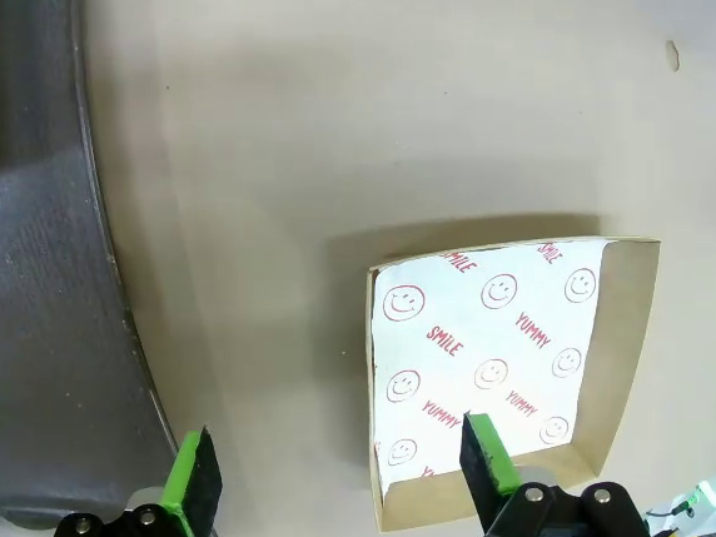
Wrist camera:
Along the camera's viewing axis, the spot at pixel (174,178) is 164 mm out.
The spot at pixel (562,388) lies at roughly 224 mm from the camera.
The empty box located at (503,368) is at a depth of 213 mm.
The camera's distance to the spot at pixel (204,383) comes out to 195 mm.
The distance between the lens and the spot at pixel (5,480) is 194 mm.
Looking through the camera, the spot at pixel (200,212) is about 171 mm away.
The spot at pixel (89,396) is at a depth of 184 mm.
